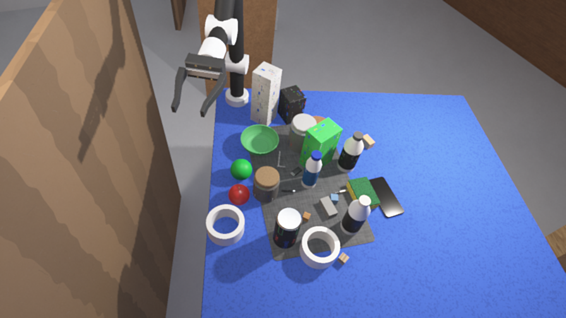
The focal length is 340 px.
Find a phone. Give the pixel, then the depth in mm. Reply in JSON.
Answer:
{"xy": [386, 197], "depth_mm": 1060}

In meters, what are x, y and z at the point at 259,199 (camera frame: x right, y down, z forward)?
(-0.068, 0.118, 0.992)

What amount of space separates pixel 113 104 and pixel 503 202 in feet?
4.037

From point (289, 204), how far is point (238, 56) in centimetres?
49.7

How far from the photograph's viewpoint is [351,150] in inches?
40.39

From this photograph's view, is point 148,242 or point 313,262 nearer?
point 313,262

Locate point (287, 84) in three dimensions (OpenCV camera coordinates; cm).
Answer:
(3.2, -58.5, 262.8)

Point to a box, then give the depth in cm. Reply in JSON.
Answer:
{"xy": [264, 93], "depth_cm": 108.2}

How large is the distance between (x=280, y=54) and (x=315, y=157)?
82.70 inches

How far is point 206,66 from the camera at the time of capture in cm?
76.7

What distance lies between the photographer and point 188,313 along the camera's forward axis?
1563 mm

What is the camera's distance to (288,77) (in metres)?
2.676

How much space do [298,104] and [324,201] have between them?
1.165 ft

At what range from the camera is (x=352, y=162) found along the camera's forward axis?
106.7 centimetres

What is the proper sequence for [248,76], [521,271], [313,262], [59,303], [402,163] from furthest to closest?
[248,76], [402,163], [521,271], [313,262], [59,303]

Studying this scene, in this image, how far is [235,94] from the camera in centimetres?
121.4

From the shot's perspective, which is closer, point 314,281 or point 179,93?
point 179,93

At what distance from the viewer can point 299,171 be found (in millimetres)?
1086

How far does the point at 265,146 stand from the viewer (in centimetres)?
113.9

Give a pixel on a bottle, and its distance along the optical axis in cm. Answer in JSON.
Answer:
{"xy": [350, 153], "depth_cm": 103.3}
